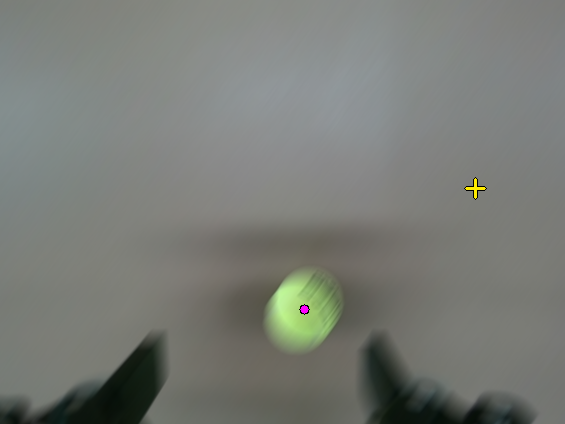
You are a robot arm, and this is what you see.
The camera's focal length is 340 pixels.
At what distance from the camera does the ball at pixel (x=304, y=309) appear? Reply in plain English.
The camera is separated from the ball at pixel (x=304, y=309) by 318 millimeters.

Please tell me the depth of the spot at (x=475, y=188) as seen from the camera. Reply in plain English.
The scene depth at the spot at (x=475, y=188) is 343 millimeters.

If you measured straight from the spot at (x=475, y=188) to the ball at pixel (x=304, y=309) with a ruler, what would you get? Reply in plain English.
Taking depth into account, the spot at (x=475, y=188) and the ball at pixel (x=304, y=309) are 210 millimeters apart.

